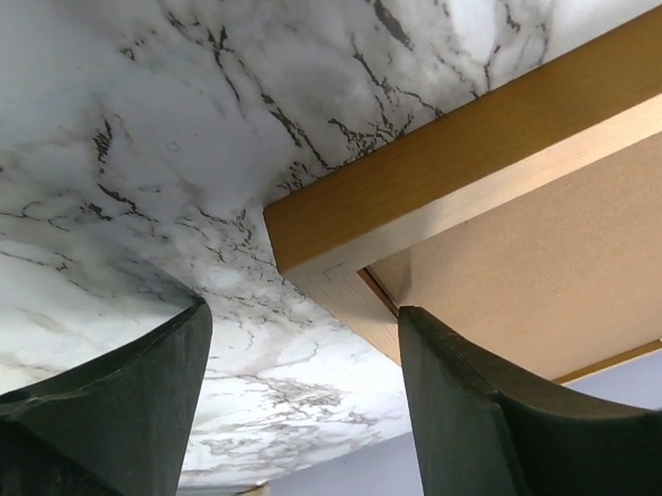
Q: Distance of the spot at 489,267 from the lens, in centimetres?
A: The camera is 15.4 cm from the spot at 489,267.
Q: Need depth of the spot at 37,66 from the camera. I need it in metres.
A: The spot at 37,66 sits about 0.070 m away.
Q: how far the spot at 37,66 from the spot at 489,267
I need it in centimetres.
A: That's roughly 13.7 cm.
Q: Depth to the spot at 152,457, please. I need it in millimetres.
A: Estimated at 94 mm.
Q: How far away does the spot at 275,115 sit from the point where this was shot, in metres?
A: 0.091 m from the camera.
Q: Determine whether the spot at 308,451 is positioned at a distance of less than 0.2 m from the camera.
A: no
